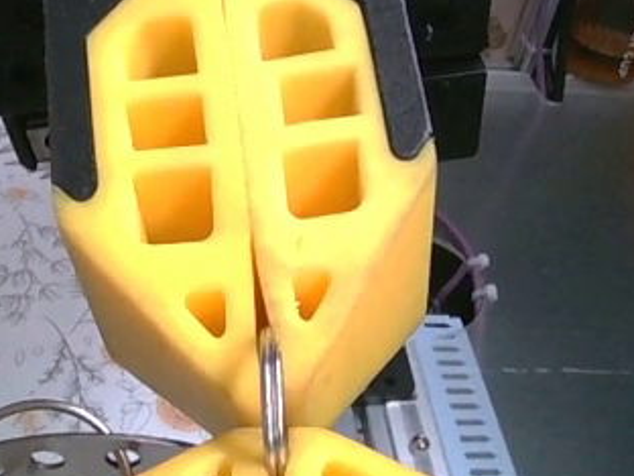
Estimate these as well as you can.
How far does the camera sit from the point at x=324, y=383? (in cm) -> 9.8 centimeters.
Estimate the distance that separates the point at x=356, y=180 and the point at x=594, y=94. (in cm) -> 75.1 centimeters.
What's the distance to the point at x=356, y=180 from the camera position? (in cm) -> 10.7 centimeters.
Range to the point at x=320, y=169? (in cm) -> 10.6 centimeters.
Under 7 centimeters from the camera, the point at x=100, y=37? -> No.
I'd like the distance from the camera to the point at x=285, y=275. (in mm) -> 97 millimeters.
